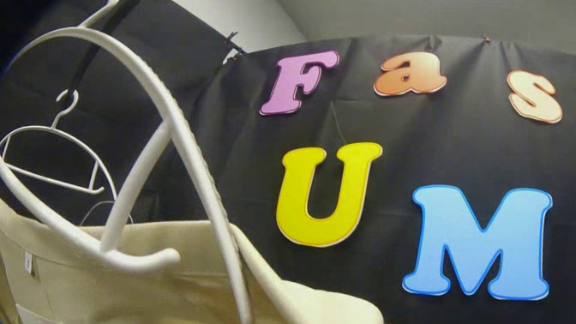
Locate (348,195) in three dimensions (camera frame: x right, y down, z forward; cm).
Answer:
(14.6, 9.3, 64.5)

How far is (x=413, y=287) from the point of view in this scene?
1.524 ft

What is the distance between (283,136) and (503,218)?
2.183ft

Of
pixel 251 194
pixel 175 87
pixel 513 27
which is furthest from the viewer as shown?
pixel 513 27

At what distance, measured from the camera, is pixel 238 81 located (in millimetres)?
1179

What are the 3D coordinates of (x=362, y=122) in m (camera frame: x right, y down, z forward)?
(0.204, -0.132, 0.755)

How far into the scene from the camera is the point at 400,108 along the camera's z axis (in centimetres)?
72.3

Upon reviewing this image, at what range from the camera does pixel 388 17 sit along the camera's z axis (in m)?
1.96

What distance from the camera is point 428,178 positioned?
0.57 m

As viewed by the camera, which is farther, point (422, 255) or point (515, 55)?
point (515, 55)

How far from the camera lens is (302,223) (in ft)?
2.18

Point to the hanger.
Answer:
(187, 149)

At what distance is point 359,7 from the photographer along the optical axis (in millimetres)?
1953

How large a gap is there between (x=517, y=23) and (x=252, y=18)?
211.7cm

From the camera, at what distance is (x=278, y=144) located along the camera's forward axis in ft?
2.79

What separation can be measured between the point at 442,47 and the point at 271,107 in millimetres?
658

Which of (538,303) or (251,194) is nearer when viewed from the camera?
(538,303)

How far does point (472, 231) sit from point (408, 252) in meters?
0.15
